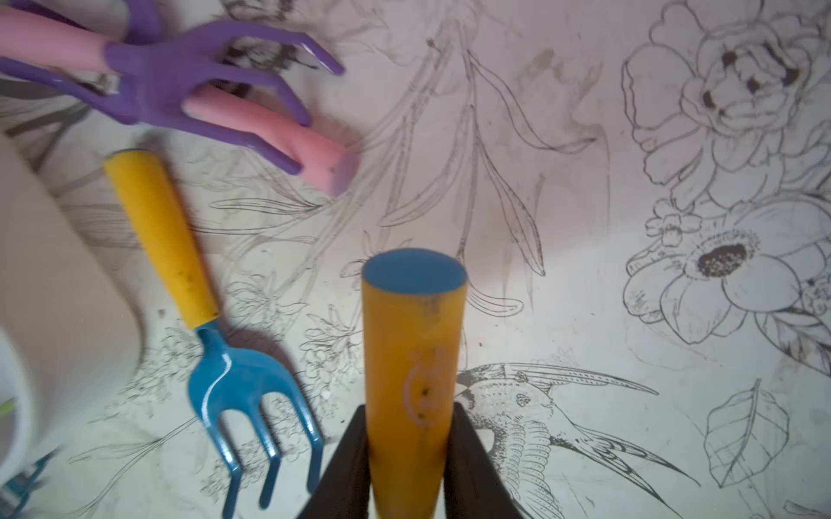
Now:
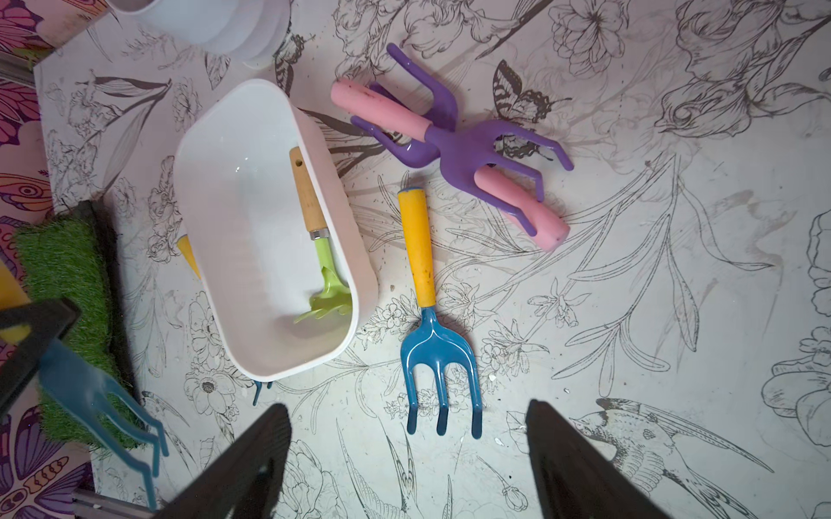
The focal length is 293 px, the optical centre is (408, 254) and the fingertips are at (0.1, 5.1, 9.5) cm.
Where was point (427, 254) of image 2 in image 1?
[181, 247]
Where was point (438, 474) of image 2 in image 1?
out of view
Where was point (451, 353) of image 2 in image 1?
[263, 380]
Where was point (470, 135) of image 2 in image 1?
[179, 45]
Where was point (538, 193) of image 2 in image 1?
[294, 111]
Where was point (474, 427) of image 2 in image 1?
[311, 475]
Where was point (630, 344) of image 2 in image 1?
[474, 291]
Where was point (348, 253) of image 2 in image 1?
out of view
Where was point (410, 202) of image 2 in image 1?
[121, 174]
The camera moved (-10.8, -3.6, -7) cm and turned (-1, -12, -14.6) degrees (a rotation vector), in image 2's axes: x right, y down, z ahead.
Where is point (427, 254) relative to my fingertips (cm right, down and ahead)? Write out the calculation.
In image 1: (181, 247)
Lens distortion: small
Corrected for the turn = (181, 247) rotated by (1, 12, 14.6) degrees = (274, 200)
Shift in x = 274 - 427 = -153 px
Pixels from centre = 274 - 408 = -134 px
Depth = (focal length * move right - pixels from centre * move ahead) / shift = (293 * (-10.8) - (-134) * (-7)) / (-153) = (-3164.4 - 938) / (-153) = -4102.4 / (-153) = 26.8 cm
Right of the camera = (x - centre x) * depth / focal length = (427 - 408) * 26.8 / 293 = 1.7 cm
Down from the camera = (y - centre y) * depth / focal length = (254 - 254) * 26.8 / 293 = 0.0 cm
From the fingertips = (right, down, depth) - fingertips = (1.7, 0.0, 26.8) - (0.1, 5.1, 9.5) = (1.6, -5.1, 17.3) cm
Between the fingers? no
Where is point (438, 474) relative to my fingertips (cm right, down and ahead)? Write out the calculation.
In image 1: out of view, so can't triangulate
Depth: about 28.9 cm
Right of the camera: about 3.0 cm
Down from the camera: about 20.3 cm
From the fingertips = (right, down, depth) - fingertips = (3.0, 20.3, 28.9) - (0.1, 5.1, 9.5) = (2.9, 15.2, 19.4) cm
Between the fingers? no
